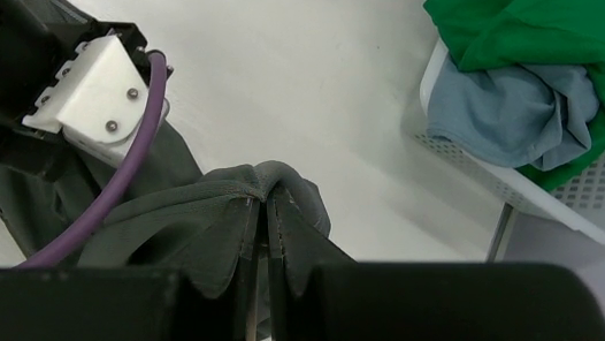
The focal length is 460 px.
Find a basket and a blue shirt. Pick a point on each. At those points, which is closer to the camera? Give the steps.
Basket: at (589, 189), depth ≈ 48.9 cm
Blue shirt: at (508, 114), depth ≈ 37.4 cm
Depths: 37.4 < 48.9
Answer: blue shirt
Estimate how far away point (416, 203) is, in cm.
49.7
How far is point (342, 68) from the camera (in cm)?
51.5
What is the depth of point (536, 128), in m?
0.372
